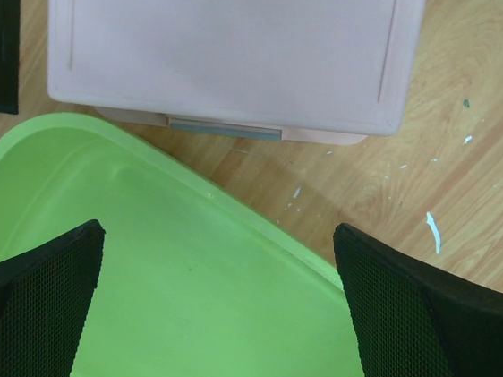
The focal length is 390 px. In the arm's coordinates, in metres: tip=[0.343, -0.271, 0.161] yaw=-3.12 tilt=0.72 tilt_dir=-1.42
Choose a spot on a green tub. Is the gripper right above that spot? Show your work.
Green tub: at (218, 313)
Where the gripper would land: (232, 194)
Error right in the picture: about -0.018 m
Error up in the picture: about -0.119 m
Picture right, in the arm's axes = (cos(yaw), sin(yaw)) = (cos(-3.12), sin(-3.12)) = (-1.000, -0.022)
Picture up, in the arm's axes = (-sin(yaw), cos(yaw)) = (0.022, -1.000)
Move = error right * picture right + error up * picture up = -0.018 * (-1.000, -0.022) + (-0.119) * (0.022, -1.000) = (0.015, 0.119) m
New position = tip + move = (0.343, -0.271) + (0.015, 0.119) = (0.358, -0.152) m
Distance to move = sqrt(0.015^2 + 0.119^2) = 0.120 m
Lined up (within 0.02 m)? 0.120 >= 0.02, so no
